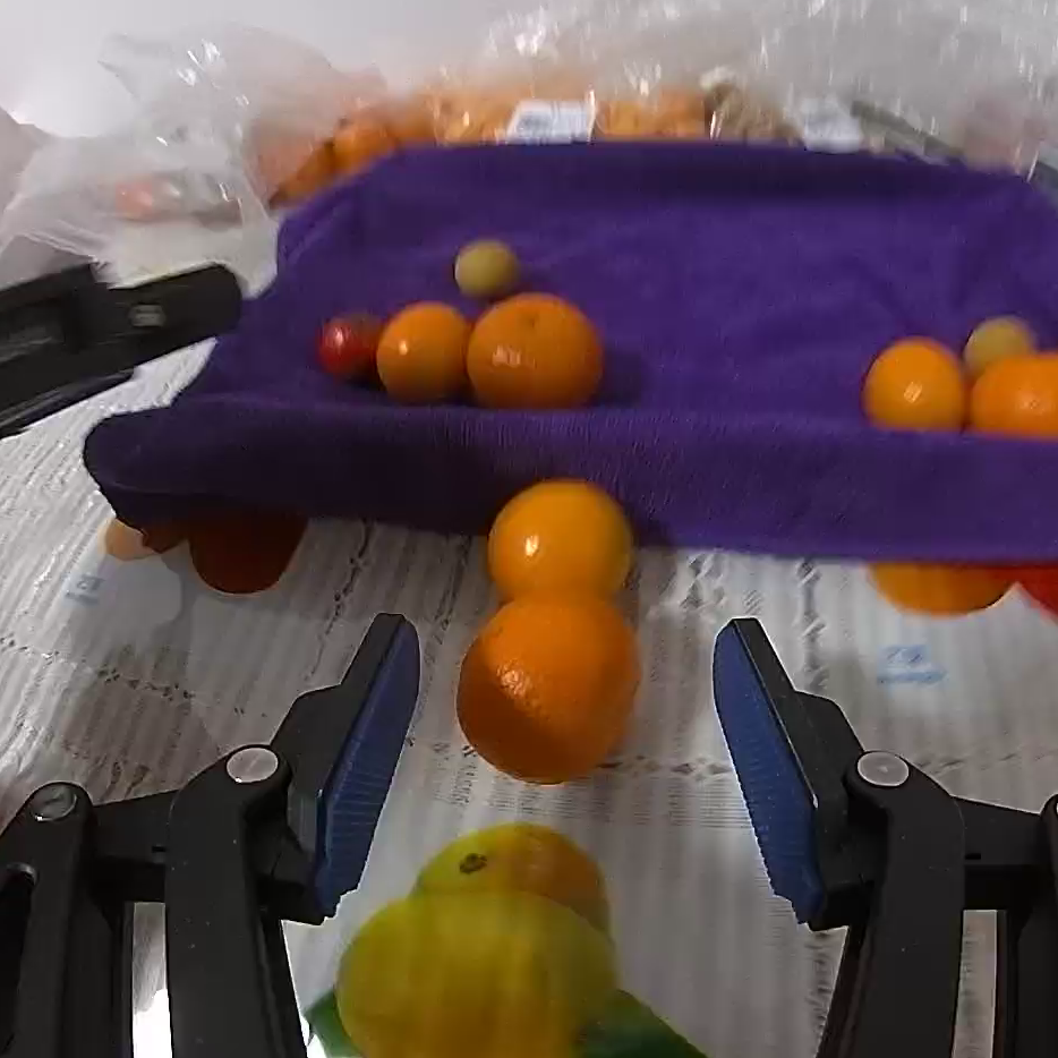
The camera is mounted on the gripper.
Q1. How wide should I open the fingers to get around the oval orange fruit at x=547, y=683?
A) 13 cm
B) 25 cm
C) 3 cm
D) 7 cm
A1. C) 3 cm

Q2. What depth would a depth sensor at the camera report for the purple towel?
A) 27 cm
B) 107 cm
C) 43 cm
D) 68 cm
A2. A) 27 cm

Q3. What's the camera's distance to the oval orange fruit at x=547, y=683?
A) 19 cm
B) 12 cm
A3. B) 12 cm

